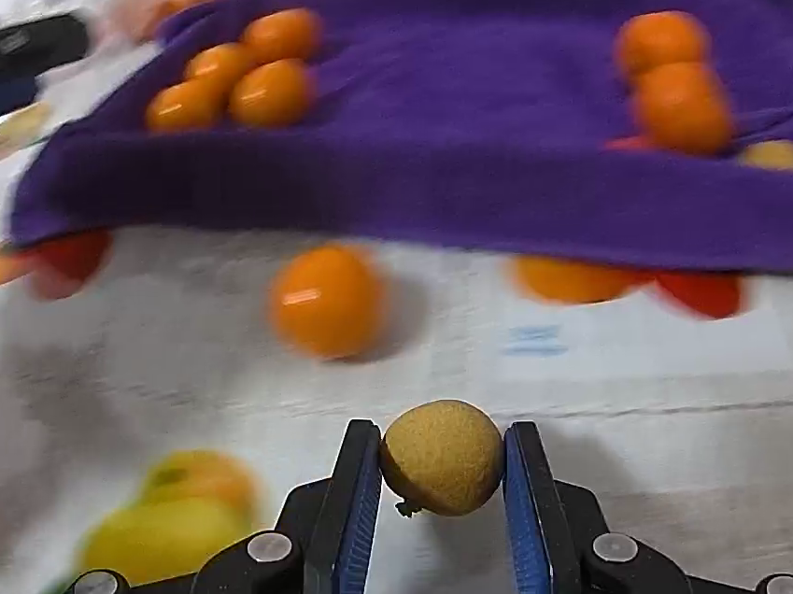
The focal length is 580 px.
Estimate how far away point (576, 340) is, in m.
0.166
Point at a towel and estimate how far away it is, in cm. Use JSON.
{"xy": [460, 142], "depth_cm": 17.4}
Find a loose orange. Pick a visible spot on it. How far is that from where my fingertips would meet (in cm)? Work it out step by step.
Where the fingertips would meet: pixel (446, 450), depth ~ 12.9 cm
Loose orange: pixel (326, 299), depth ~ 15.2 cm
Ahead = object depth - fingertip depth = 15.2 - 12.9 = 2.3 cm
Right of the fingertips ~ -3.2 cm
Down from the fingertips ~ -3.5 cm
Distance = sqrt(ahead**2 + right**2 + down**2) = sqrt(2.3**2 + (-3.2)**2 + (-3.5)**2) = 5.3 cm
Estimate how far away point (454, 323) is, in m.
0.174
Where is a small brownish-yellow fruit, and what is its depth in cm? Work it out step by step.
Pixel: (442, 467)
Edges: (442, 401), (442, 516)
Size in the image = 516 - 401 = 115 px
True size ~ 2.3 cm
Distance = focal length * true size / size in the image = 580 * 2.3 / 115 = 11.6 cm
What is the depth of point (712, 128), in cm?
19.3
